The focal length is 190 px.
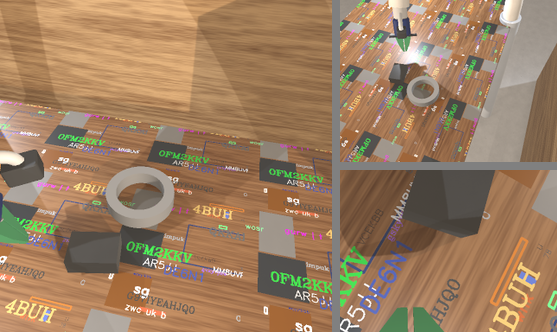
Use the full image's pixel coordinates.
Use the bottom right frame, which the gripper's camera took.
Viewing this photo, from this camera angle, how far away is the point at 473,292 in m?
0.15

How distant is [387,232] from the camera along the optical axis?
133 millimetres

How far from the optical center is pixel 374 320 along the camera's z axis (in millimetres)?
129

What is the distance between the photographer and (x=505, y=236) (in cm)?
15.9

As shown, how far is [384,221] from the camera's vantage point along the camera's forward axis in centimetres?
13.3

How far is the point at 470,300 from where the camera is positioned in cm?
14.9

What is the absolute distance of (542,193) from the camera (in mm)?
169

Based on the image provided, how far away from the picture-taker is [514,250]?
0.16 m

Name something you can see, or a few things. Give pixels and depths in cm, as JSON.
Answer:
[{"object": "block", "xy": [454, 176], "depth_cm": 11.9}]
